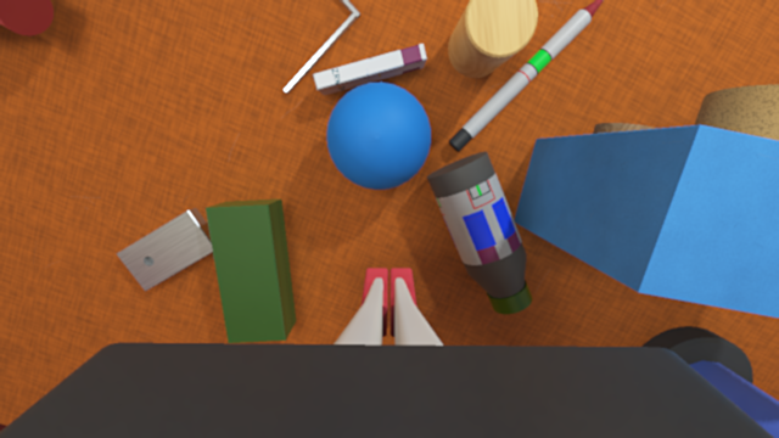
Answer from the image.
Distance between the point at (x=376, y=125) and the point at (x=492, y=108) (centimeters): 10
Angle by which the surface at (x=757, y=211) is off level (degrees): 0
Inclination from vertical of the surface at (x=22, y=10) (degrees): 0
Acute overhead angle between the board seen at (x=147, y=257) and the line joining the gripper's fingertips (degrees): 30
